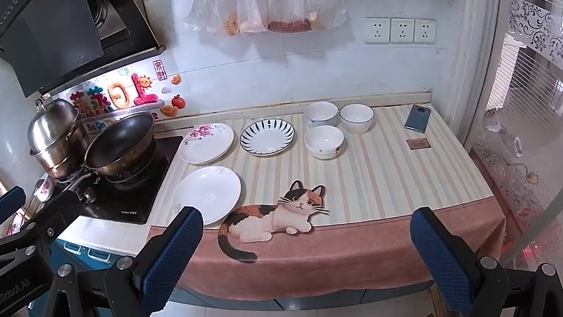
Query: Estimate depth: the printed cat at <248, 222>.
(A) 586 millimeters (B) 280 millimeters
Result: (A)
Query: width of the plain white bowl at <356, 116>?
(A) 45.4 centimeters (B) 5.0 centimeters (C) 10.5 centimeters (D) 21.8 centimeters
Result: (C)
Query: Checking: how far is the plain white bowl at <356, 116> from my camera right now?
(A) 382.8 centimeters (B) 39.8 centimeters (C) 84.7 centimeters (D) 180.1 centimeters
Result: (C)
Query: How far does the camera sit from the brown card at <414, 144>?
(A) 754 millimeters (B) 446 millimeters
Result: (A)
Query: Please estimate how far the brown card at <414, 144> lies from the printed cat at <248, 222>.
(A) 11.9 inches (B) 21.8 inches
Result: (B)
